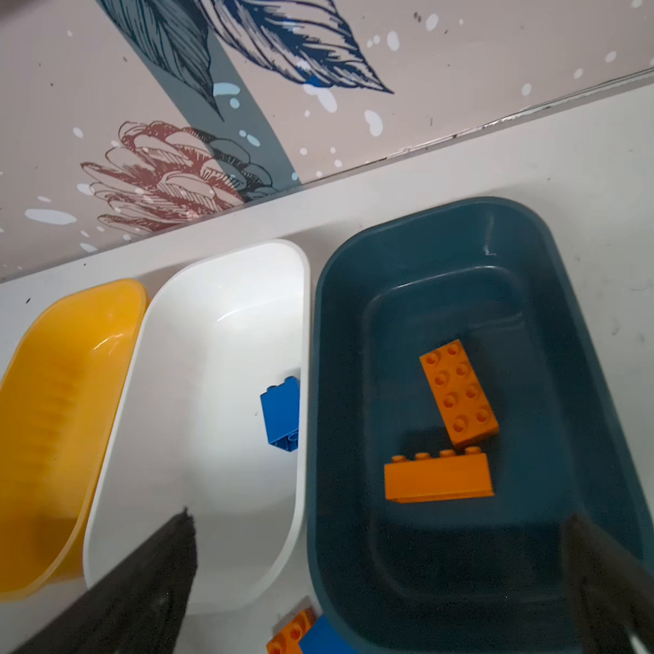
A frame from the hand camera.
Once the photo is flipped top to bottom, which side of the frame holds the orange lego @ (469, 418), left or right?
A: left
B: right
B
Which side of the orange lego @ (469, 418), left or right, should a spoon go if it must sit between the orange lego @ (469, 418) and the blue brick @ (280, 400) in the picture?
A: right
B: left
B
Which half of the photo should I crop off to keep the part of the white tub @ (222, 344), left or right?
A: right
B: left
A
